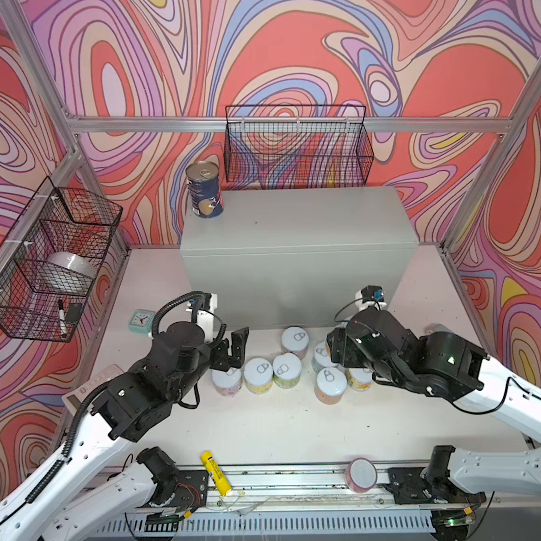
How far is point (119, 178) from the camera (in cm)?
105.5
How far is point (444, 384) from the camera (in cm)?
43.6
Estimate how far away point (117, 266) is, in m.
1.227
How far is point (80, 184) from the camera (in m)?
1.010
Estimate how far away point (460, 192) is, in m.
1.123
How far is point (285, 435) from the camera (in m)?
0.824
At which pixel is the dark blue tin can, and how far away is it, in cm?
(203, 176), 73.4 cm
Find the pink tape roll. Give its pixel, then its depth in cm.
(361, 474), 72.8 cm
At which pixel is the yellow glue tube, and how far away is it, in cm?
(224, 486), 73.9 cm
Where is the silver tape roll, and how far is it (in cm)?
(69, 271), 71.3 cm
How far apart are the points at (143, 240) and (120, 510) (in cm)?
88.6
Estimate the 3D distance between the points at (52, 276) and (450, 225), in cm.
125.1
